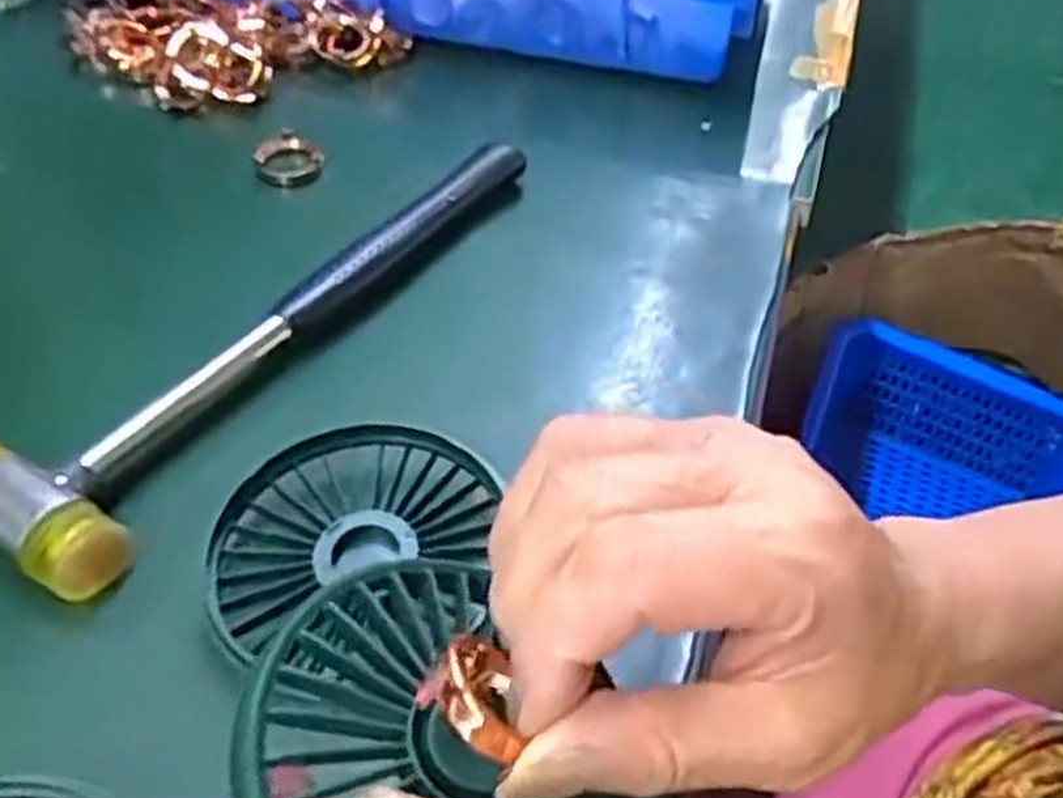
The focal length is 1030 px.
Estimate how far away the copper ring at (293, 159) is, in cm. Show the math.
Endpoints: (252, 159), (325, 159)
Actual size ≈ 3.1 cm
Size in pixels = 325 - 252 = 73 px
Depth = focal length × actual size / size in pixels = 1030 × 3.1 / 73 = 43.7 cm
